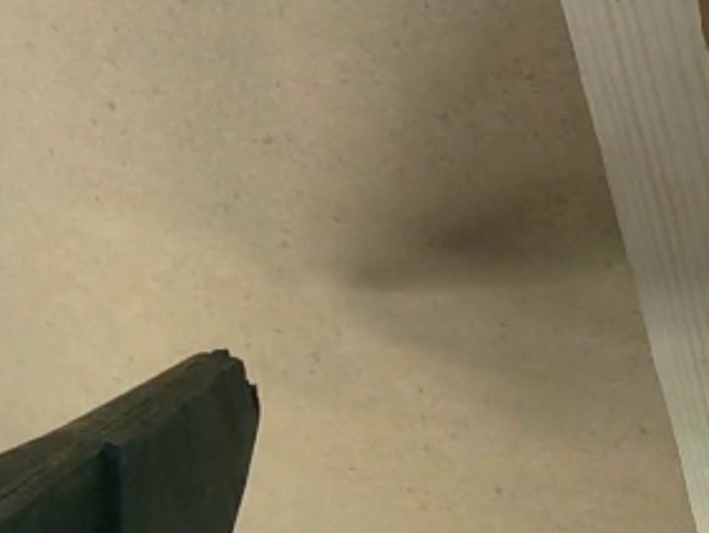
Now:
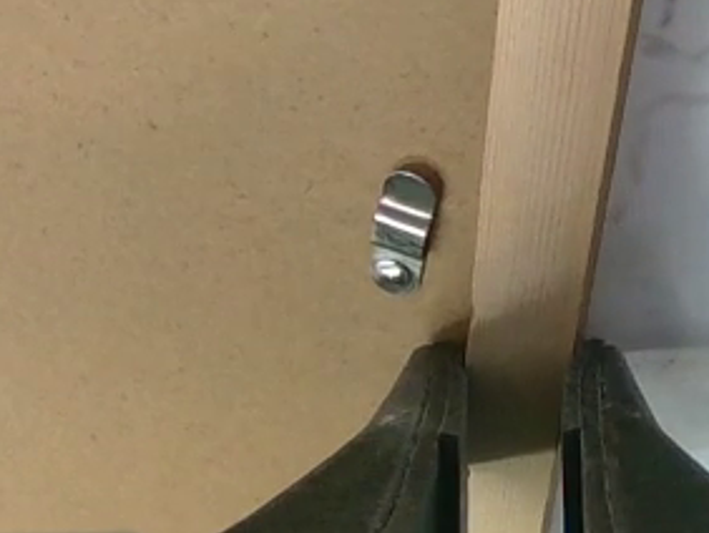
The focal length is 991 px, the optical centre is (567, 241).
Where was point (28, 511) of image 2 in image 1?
hidden
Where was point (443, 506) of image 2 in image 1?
on the gripper
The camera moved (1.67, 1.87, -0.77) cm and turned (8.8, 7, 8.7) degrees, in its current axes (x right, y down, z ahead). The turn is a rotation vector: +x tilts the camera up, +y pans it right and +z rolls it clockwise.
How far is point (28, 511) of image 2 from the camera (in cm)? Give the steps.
Match in image 1: hidden, so can't triangulate
Estimated depth ≈ 19.9 cm
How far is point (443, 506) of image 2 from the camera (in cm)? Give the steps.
Match in image 1: it moves with the camera, so can't triangulate
Estimated depth ≈ 9.0 cm
